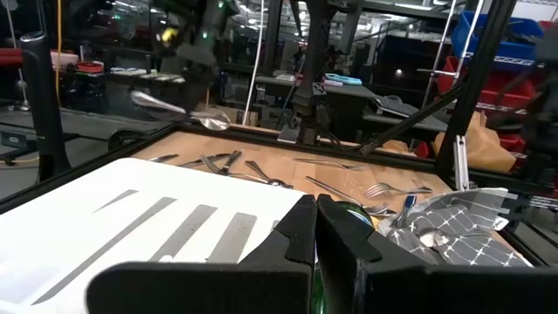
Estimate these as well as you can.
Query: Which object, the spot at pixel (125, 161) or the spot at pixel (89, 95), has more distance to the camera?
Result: the spot at pixel (89, 95)
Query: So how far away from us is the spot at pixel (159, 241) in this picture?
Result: 34.1cm
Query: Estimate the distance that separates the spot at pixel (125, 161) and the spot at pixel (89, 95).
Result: 385.1cm
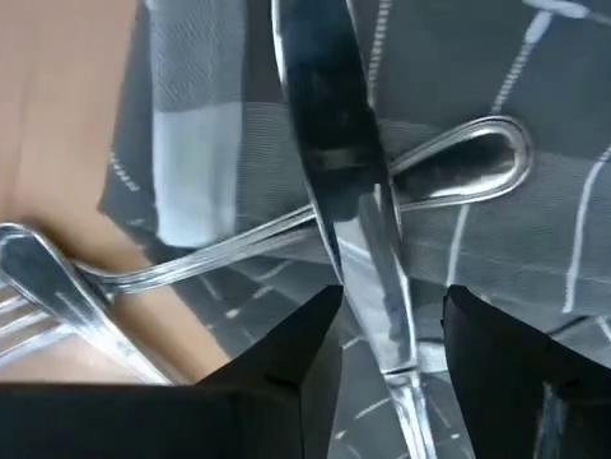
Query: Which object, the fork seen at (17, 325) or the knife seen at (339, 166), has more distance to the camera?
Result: the fork
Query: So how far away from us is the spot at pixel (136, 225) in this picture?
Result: 11.0cm
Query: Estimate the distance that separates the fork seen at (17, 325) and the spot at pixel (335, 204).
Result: 11.7cm
